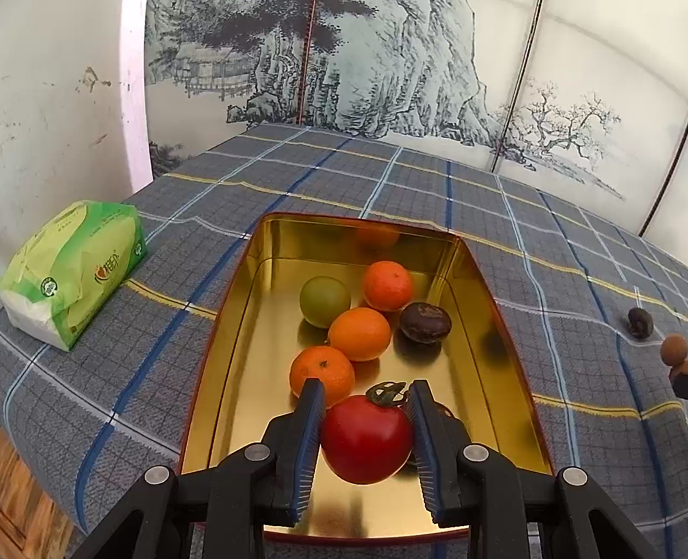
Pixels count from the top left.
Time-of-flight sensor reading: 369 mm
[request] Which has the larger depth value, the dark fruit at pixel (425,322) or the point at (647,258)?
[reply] the point at (647,258)
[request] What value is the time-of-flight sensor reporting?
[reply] 369 mm
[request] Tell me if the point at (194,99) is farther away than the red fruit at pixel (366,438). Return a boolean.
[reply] true
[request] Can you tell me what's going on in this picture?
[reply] A black gripper holds a red tomato over a shiny gold box with several pieces of fruit in it, on a table with a plaid cloth.
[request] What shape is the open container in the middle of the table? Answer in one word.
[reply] Rectangular
